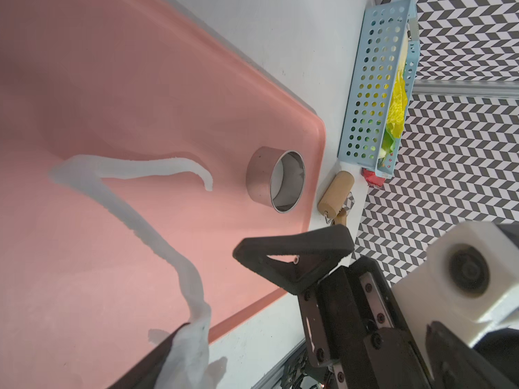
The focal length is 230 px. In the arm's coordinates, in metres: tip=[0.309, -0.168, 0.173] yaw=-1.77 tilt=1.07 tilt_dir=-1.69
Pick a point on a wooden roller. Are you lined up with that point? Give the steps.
Wooden roller: at (335, 191)
Spot straight below the gripper: (101, 223)
Error right in the picture ≈ 0.364 m
Error up in the picture ≈ -0.104 m, after correcting for the viewing angle (in raw pixels, the point is above the landing spot)
Picture right, in the arm's axes = (cos(yaw), sin(yaw)) = (cos(-1.77), sin(-1.77)) = (-0.198, -0.980)
Picture up, in the arm's axes = (-sin(yaw), cos(yaw)) = (0.980, -0.198)
Move = error right × picture right + error up × picture up = 0.364 × (-0.198, -0.980) + (-0.104) × (0.980, -0.198) = (-0.174, -0.336) m
Target = tip + move = (0.309, -0.168) + (-0.174, -0.336) = (0.135, -0.504) m
Distance to move = √((-0.174)² + (-0.336)²) = 0.378 m
Lined up (within 0.02 m)? 0.378 ≥ 0.02, so no
